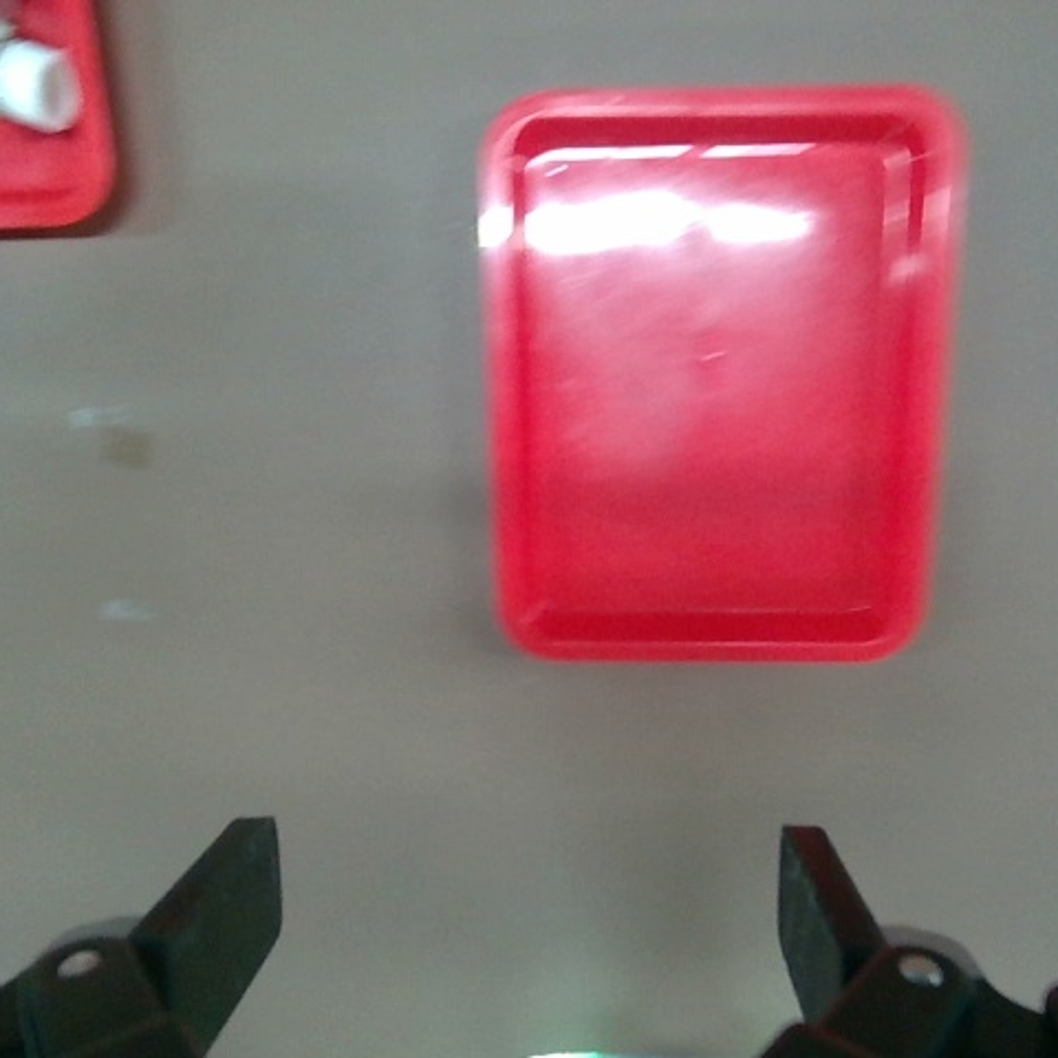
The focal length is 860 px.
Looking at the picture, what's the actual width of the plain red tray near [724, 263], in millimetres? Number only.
262

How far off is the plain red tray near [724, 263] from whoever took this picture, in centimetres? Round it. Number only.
51

